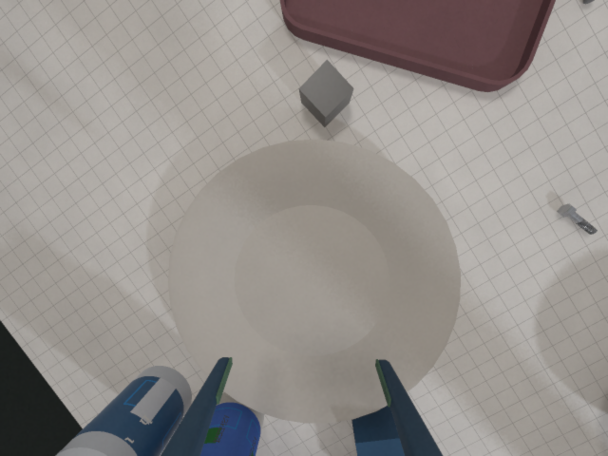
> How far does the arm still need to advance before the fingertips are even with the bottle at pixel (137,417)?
3 cm
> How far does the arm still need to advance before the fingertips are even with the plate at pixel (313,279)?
10 cm
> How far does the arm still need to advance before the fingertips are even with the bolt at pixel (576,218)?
9 cm
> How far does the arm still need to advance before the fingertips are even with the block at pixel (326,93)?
10 cm
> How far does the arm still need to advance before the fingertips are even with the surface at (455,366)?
8 cm
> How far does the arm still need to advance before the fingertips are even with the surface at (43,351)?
10 cm
